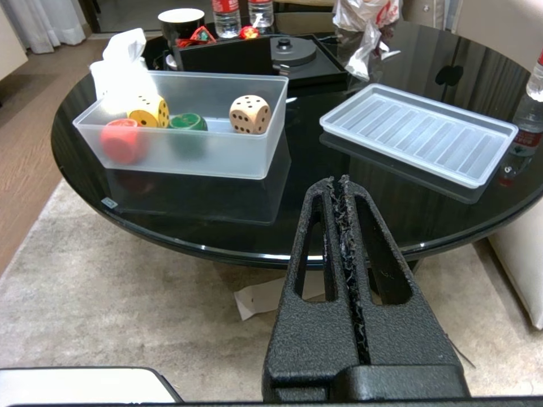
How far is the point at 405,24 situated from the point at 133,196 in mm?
848

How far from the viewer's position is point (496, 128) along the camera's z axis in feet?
1.818

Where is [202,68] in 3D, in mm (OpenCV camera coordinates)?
(-121, -242, 665)

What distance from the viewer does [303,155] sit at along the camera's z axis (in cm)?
55.7

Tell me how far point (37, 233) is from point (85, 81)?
1.668 feet

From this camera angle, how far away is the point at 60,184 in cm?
122.2

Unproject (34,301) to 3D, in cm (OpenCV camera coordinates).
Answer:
(-54.8, 22.7, 89.8)

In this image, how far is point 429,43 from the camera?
846 millimetres

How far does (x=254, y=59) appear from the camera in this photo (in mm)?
683

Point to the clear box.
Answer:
(220, 164)

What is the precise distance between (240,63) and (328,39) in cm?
33.6

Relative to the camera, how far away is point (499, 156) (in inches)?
19.17

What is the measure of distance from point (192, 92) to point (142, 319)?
51.5 centimetres

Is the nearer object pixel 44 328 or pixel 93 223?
pixel 44 328

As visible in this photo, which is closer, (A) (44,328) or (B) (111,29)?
(A) (44,328)

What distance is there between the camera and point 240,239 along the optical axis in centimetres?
43.8

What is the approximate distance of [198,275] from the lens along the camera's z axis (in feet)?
3.010

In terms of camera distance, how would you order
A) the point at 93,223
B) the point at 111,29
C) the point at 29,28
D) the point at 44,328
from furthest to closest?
the point at 111,29 → the point at 29,28 → the point at 93,223 → the point at 44,328

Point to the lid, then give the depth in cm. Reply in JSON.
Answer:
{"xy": [418, 133], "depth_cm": 56.6}
